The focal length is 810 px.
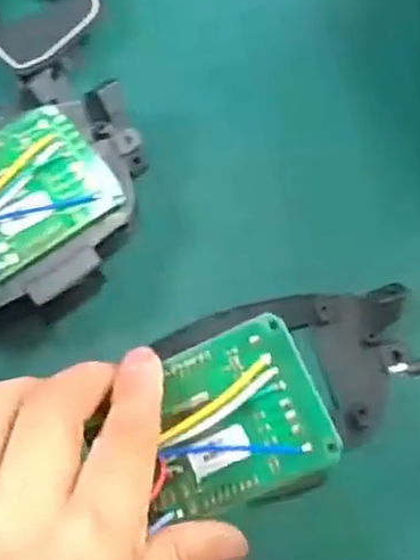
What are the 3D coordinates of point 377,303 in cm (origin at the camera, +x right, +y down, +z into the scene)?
(6.4, 0.8, 31.9)

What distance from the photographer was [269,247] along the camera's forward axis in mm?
338

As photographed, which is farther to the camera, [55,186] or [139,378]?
[55,186]

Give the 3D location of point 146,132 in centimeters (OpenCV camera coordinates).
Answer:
(-2.7, -6.3, 34.0)

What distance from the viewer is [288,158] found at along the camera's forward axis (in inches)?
13.58

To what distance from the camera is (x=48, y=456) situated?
22.6 centimetres

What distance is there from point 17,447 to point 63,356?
98 millimetres

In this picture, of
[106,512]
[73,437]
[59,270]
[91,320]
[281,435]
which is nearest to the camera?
[106,512]

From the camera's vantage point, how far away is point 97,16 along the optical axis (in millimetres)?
351

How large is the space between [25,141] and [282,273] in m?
0.12

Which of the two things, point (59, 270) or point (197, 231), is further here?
point (197, 231)

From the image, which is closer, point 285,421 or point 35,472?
point 35,472

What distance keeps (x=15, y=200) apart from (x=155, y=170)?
0.231 feet

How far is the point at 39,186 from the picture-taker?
0.29 metres

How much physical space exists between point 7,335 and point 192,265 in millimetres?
80

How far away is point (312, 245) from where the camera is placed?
0.34 metres

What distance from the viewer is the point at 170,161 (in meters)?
0.34

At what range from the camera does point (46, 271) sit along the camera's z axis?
29.2cm

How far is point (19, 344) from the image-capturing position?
0.32m

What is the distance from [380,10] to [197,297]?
0.15m

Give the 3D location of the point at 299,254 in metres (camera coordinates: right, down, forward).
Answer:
(0.037, -0.011, 0.338)

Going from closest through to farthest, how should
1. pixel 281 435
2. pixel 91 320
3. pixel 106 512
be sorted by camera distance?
pixel 106 512 → pixel 281 435 → pixel 91 320

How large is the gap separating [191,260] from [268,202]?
0.04 meters
